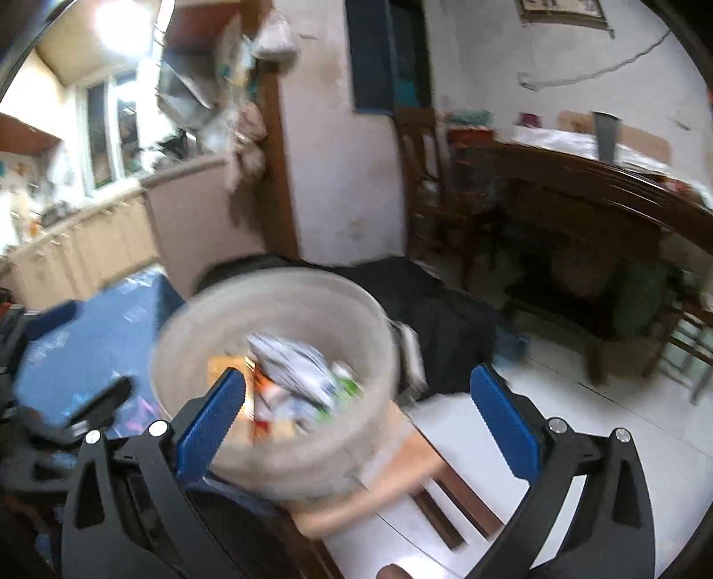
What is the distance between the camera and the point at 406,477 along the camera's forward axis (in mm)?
327

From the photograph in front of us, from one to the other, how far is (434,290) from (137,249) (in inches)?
100.57

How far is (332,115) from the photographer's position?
3.155 feet

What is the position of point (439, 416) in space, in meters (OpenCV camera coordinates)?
(0.235, 0.361, 0.724)

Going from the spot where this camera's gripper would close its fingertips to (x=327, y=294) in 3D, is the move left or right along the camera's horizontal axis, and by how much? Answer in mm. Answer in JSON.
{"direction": "left", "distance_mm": 40}

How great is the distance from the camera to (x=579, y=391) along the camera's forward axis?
0.679m

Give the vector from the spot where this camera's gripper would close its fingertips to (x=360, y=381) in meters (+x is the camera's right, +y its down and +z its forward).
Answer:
(0.000, 0.075, 0.206)

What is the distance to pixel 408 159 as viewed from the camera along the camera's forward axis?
1271 mm

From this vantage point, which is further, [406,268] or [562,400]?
[406,268]

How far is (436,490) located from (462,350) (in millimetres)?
420

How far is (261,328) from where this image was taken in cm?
36.1

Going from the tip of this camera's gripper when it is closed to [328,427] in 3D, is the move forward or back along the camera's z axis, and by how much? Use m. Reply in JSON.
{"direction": "forward", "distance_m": 0.026}

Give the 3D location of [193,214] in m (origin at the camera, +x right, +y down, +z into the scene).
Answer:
(-0.725, -0.346, 0.994)

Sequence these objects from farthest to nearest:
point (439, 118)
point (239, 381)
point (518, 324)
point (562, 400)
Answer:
point (439, 118), point (518, 324), point (562, 400), point (239, 381)

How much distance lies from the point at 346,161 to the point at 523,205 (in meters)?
0.782

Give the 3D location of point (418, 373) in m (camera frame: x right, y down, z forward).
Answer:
(0.051, 0.069, 0.225)

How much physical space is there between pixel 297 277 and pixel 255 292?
61 millimetres

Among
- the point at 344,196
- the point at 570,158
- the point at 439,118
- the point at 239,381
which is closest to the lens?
the point at 239,381

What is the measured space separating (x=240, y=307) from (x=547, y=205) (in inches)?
27.76

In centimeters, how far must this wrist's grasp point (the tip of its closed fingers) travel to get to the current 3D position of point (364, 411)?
6.0

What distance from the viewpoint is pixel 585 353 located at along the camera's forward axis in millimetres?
809

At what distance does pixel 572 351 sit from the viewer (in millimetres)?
840

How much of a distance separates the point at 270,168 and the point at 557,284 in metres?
1.201

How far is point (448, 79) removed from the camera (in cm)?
132.0

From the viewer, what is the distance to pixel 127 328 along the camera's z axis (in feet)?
1.146

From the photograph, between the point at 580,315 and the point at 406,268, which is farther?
the point at 406,268

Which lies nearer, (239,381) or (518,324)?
(239,381)
